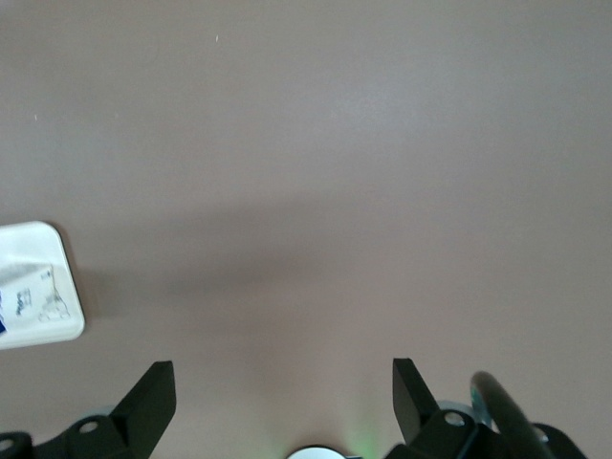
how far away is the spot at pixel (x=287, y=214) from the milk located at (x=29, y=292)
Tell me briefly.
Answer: approx 49.2 cm
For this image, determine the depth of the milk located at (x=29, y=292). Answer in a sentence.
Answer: The camera is 66.4 cm from the milk located at (x=29, y=292).
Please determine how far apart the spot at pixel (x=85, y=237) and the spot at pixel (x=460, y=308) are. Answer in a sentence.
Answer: That's roughly 67.3 cm.
